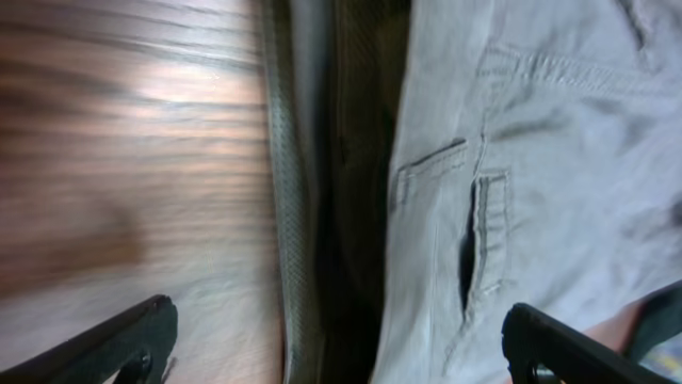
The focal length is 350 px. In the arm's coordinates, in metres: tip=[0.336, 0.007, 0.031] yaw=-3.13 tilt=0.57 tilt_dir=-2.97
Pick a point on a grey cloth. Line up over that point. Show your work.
Grey cloth: at (536, 171)
Where the gripper would land: (276, 245)
Gap right in the picture ~ 0.176 m
Gap up in the picture ~ 0.000 m
Picture right, in the arm's axes = (cos(yaw), sin(yaw)) = (cos(-3.13), sin(-3.13)) = (-1.000, -0.012)
Picture up, in the arm's axes = (-sin(yaw), cos(yaw)) = (0.012, -1.000)
Move = gap right * picture right + gap up * picture up = 0.176 * (-1.000, -0.012) + 0.000 * (0.012, -1.000) = (-0.176, -0.002) m
Target = tip + move = (0.336, 0.007) + (-0.176, -0.002) = (0.160, 0.005) m
Distance to move = sqrt((-0.176)**2 + (-0.002)**2) = 0.176 m
Lined up before moving (within 0.02 m)? 0.176 >= 0.02, so no
